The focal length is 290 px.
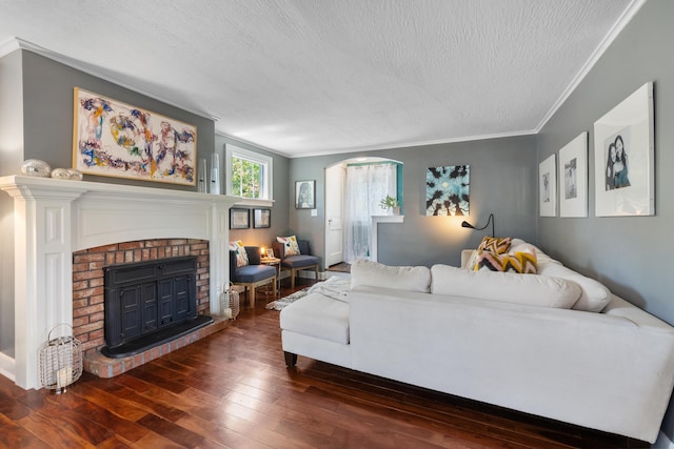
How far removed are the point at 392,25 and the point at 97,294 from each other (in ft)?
9.64

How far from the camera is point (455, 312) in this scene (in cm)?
163

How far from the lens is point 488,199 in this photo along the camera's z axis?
4.31 m

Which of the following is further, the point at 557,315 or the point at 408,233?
the point at 408,233

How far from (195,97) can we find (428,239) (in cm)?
371

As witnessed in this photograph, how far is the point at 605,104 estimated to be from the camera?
2.00m

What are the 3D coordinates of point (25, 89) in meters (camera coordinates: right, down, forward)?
(-2.14, -0.93, 1.98)

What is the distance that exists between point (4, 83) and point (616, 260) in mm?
4350

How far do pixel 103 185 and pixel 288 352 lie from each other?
189 centimetres

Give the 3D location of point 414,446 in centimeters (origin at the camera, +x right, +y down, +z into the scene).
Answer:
(39, 113, 146)

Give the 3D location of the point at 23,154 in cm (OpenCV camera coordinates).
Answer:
(-215, -49, 198)

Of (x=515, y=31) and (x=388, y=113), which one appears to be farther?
(x=388, y=113)

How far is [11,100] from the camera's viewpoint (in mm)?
2014

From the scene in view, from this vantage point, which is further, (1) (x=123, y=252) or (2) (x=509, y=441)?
(1) (x=123, y=252)

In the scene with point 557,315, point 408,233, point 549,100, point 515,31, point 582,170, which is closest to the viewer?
point 557,315

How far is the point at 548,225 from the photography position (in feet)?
11.4

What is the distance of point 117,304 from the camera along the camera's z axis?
237 centimetres

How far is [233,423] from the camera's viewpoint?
64.2 inches

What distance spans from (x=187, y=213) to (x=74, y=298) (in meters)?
1.14

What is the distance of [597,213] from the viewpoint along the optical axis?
6.80 ft

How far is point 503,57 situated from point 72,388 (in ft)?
12.7

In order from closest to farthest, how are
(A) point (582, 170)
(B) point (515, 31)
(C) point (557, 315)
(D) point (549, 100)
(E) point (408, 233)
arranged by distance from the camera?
1. (C) point (557, 315)
2. (B) point (515, 31)
3. (A) point (582, 170)
4. (D) point (549, 100)
5. (E) point (408, 233)

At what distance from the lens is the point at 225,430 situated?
158 centimetres
